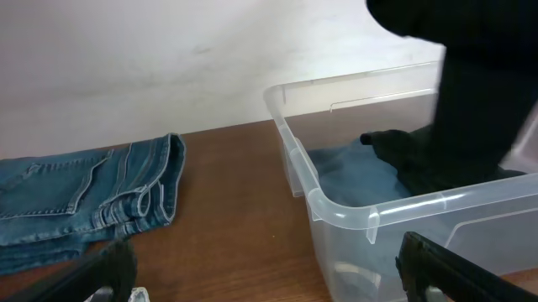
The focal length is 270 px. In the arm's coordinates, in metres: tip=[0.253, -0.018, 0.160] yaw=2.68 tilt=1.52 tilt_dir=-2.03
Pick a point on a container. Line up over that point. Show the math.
Container: at (477, 218)
Going straight down, the gripper lands: below the image
Offset right in the image ≈ 0.128 m
Offset up in the image ≈ 0.064 m
Image right, in the arm's axes = (cos(yaw), sin(yaw)) = (cos(2.68), sin(2.68)) = (-0.895, 0.445)
Image up, in the arm's axes = (-sin(yaw), cos(yaw)) = (-0.445, -0.895)
Move = offset right * image right + offset up * image up = 0.128 * (-0.895, 0.445) + 0.064 * (-0.445, -0.895) = (-0.143, 0.000) m
Target = tip + move = (0.253, -0.018) + (-0.143, 0.000) = (0.110, -0.018) m
Length of the move = sqrt((-0.143)^2 + 0.000^2) = 0.143 m
Lined up before the move (within 0.02 m)? 0.143 >= 0.02, so no
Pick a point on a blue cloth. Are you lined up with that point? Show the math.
Blue cloth: at (82, 197)
Going straight down, the gripper lands: below the image
Offset right in the image ≈ -0.270 m
Offset up in the image ≈ 0.226 m
Image right, in the arm's axes = (cos(yaw), sin(yaw)) = (cos(2.68), sin(2.68)) = (-0.895, 0.445)
Image up, in the arm's axes = (-sin(yaw), cos(yaw)) = (-0.445, -0.895)
Move = offset right * image right + offset up * image up = -0.270 * (-0.895, 0.445) + 0.226 * (-0.445, -0.895) = (0.141, -0.322) m
Target = tip + move = (0.253, -0.018) + (0.141, -0.322) = (0.394, -0.340) m
Length of the move = sqrt(0.141^2 + (-0.322)^2) = 0.352 m
Lined up (within 0.02 m)? 0.352 >= 0.02, so no
